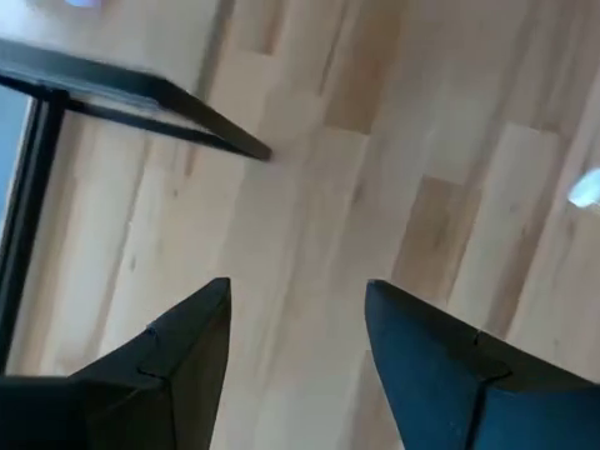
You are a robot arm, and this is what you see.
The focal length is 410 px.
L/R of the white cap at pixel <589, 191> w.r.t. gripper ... right
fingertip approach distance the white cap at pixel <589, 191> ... 0.164m
